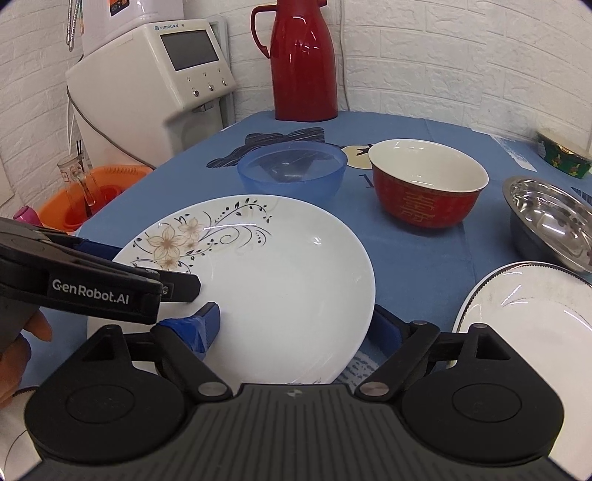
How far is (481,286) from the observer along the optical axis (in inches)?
5.23

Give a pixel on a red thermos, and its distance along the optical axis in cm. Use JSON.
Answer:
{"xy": [303, 59], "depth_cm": 45.5}

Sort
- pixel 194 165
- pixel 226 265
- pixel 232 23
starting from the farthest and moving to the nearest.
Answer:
1. pixel 232 23
2. pixel 194 165
3. pixel 226 265

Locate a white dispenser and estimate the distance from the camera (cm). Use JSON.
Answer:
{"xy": [155, 77], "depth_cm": 42.8}

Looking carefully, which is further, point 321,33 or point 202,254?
point 321,33

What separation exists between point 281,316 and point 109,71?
67.7cm

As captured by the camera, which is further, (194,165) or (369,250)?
(194,165)

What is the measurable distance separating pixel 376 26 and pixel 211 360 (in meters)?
0.653

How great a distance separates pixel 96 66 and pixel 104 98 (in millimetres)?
94

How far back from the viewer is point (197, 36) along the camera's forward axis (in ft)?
1.574

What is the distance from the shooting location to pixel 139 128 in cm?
52.3

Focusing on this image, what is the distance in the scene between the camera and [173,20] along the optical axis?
1.428 ft

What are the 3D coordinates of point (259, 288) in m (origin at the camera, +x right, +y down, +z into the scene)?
(-0.023, 0.028, 0.165)

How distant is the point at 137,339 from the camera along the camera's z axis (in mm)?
78

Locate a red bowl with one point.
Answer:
(425, 183)

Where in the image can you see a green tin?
(562, 153)

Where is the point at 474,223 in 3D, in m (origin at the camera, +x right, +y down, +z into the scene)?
(0.172, -0.019, 0.229)

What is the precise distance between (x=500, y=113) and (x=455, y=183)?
17.85 inches

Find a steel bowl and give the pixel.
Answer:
[551, 218]

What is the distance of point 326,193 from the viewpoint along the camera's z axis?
0.234 meters

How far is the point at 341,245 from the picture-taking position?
15.9cm

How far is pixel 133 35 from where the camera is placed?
0.368 metres

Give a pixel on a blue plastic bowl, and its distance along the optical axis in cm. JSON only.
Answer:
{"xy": [292, 168], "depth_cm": 28.9}
